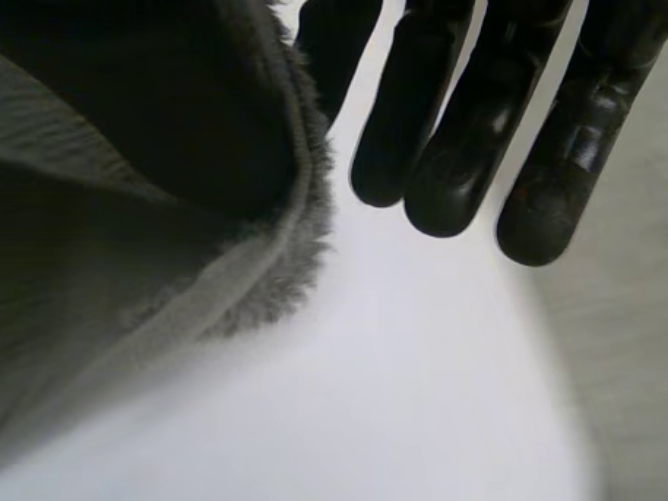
Q: How far are point <532, 403> and point <583, 308> from each other (metres)?
A: 0.115
Q: How far are point <471, 465> and point <621, 314> from each other (metres)?
A: 0.224
Q: How far are point <507, 342> and point <456, 287> from each other (metres)?
A: 0.096
Q: Is distance camera to point <456, 287> smaller than 0.3 m?
A: Nope.
Q: How far back from the lens is point <621, 314> (metres)?
A: 0.579
